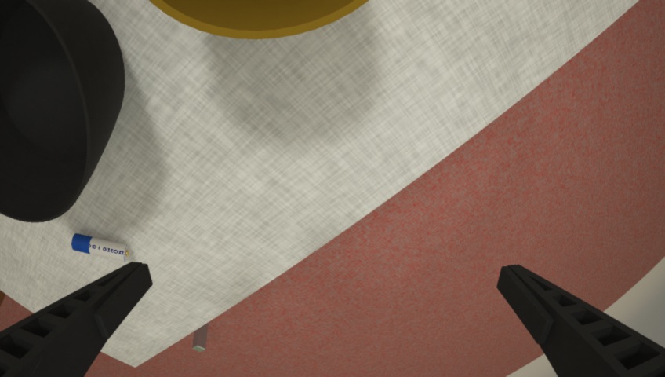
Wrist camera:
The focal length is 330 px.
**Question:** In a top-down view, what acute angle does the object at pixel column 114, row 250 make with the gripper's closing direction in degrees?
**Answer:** 17

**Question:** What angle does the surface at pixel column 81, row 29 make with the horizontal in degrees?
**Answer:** 83

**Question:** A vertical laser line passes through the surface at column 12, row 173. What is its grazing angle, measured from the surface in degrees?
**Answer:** 9

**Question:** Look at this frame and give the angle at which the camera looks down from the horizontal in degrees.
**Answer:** 54

